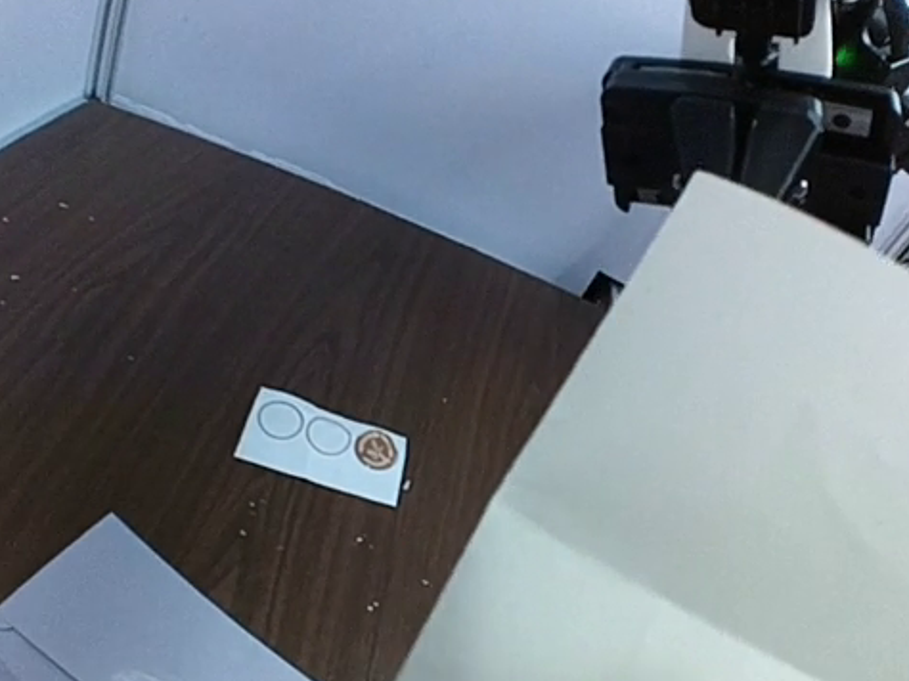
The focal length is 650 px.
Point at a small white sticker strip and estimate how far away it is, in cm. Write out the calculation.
Location: (293, 437)
Edges: (247, 421), (402, 470)
Span in pixels = √((402 - 247)² + (470 - 421)²) = 163 px
Actual span ≈ 11.5 cm
Distance from the camera = focal length × actual span / span in pixels = 650 × 11.5 / 163 = 45.9 cm
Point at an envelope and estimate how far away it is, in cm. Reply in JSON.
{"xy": [108, 670], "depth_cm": 26.3}
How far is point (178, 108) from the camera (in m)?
0.670
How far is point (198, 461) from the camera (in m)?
0.377
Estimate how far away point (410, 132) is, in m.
0.688
